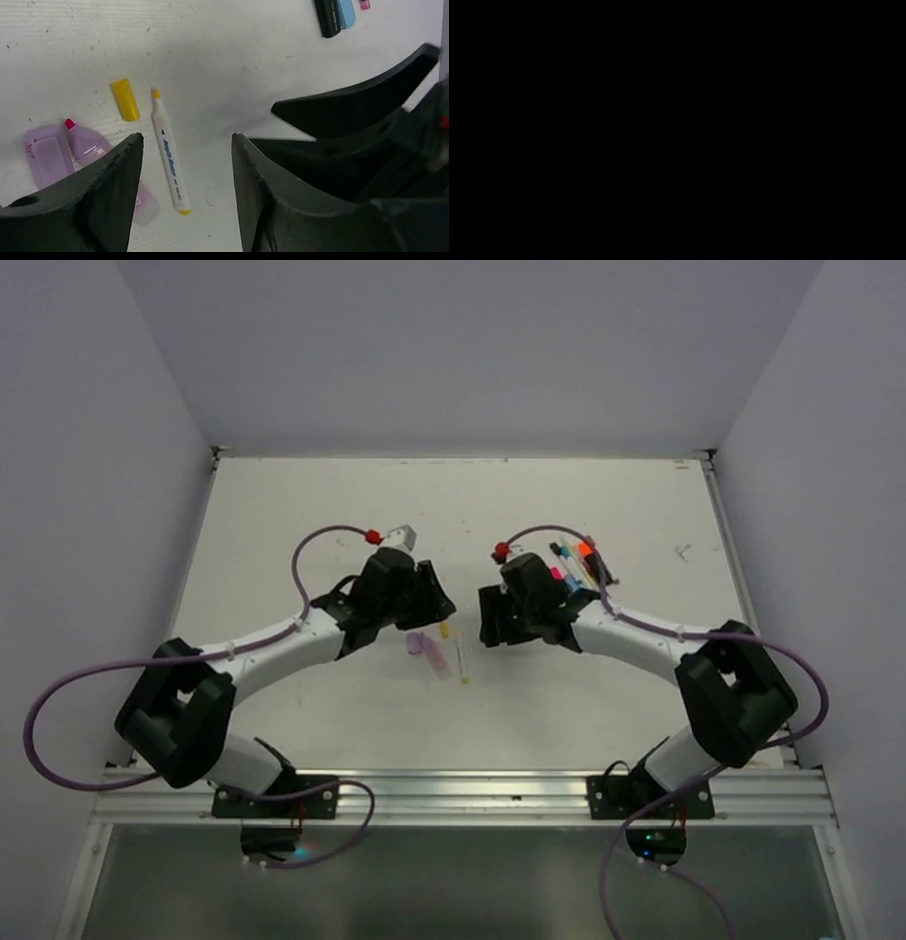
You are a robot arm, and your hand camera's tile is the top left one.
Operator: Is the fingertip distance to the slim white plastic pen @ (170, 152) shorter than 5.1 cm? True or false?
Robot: False.
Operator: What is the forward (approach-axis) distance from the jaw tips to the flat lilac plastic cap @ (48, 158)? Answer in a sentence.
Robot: Projected onto the approach axis, the distance from the fingertips to the flat lilac plastic cap @ (48, 158) comes to 1.0 cm.
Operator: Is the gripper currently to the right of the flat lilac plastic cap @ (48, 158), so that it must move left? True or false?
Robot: True.
